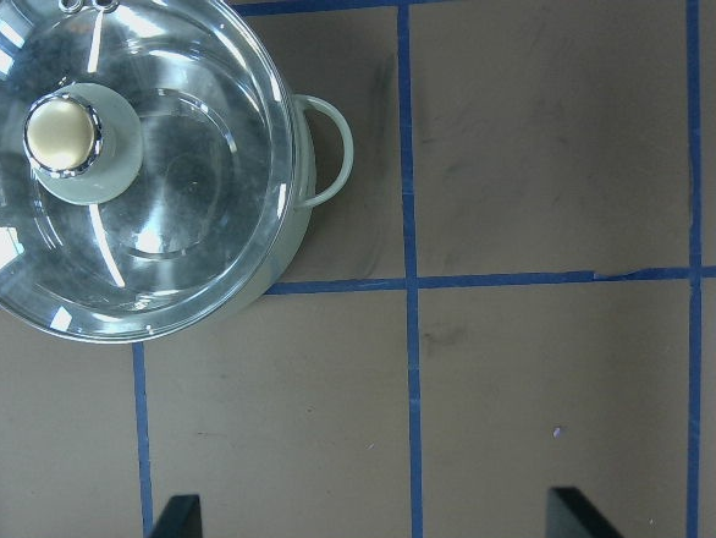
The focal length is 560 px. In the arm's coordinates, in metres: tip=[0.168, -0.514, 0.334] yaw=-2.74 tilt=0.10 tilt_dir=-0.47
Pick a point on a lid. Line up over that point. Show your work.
Lid: at (114, 149)
Spot straight below the gripper: (368, 353)
Error right in the image ~ -0.140 m
Error up in the image ~ 0.140 m
Image right, in the arm's axes = (cos(yaw), sin(yaw)) = (cos(-2.74), sin(-2.74)) = (-0.920, -0.391)
Image up, in the arm's axes = (-sin(yaw), cos(yaw)) = (0.391, -0.920)
Move = error right * image right + error up * image up = -0.140 * (-0.920, -0.391) + 0.140 * (0.391, -0.920) = (0.184, -0.074) m
New position = tip + move = (0.168, -0.514) + (0.184, -0.074) = (0.352, -0.588) m
Distance to move = sqrt(0.184**2 + (-0.074)**2) = 0.198 m
Lined up to begin with (within 0.02 m)? 0.198 >= 0.02, so no
